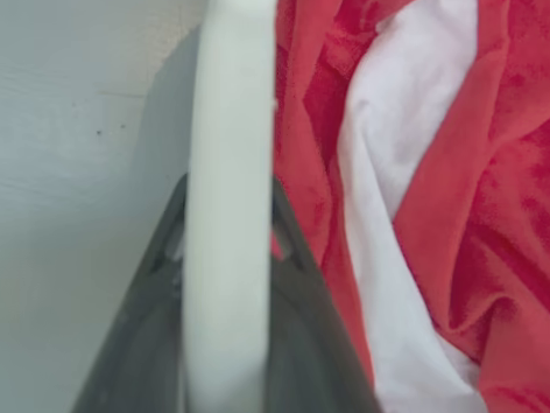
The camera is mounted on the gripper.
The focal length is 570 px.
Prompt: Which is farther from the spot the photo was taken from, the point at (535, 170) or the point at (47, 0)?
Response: point at (47, 0)

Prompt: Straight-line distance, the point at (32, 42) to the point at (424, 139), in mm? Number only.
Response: 157

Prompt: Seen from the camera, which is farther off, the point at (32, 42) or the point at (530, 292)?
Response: point at (32, 42)

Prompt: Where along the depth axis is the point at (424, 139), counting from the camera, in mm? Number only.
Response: 159

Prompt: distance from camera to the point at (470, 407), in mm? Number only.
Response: 158

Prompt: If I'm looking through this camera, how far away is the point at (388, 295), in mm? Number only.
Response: 143

